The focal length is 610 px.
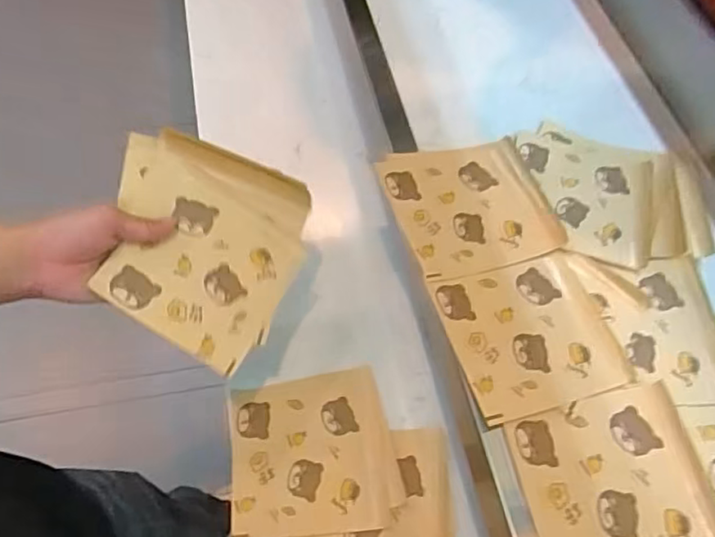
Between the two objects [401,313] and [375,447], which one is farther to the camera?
[401,313]

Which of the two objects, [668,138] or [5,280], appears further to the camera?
[668,138]

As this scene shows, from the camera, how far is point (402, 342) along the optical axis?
0.640 metres

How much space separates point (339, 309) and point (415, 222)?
0.493 ft

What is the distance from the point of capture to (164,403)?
4.646 ft

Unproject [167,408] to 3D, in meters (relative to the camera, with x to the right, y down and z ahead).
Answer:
(-0.439, 0.324, 1.410)

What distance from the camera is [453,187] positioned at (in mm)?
606

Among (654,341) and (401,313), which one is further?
(401,313)

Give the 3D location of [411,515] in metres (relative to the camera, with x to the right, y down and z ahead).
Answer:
(0.049, 0.223, 0.552)

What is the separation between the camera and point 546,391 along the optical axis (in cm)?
49.5

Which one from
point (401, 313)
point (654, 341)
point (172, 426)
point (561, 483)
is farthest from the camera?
point (172, 426)

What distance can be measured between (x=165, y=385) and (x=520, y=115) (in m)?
1.067

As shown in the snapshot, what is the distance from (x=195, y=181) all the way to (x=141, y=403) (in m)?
1.022

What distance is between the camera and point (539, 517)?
44.0cm

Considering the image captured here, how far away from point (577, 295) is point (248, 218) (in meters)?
0.307

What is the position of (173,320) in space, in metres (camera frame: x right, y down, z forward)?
(-0.156, 0.044, 0.516)

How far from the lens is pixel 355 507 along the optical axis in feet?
1.814

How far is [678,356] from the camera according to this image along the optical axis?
20.70 inches

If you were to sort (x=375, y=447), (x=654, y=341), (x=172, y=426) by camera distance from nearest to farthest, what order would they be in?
(x=654, y=341) → (x=375, y=447) → (x=172, y=426)

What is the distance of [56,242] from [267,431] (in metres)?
0.256

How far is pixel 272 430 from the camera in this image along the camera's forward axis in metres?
0.587

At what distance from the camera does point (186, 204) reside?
0.542 meters

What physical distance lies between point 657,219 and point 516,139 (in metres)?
0.161
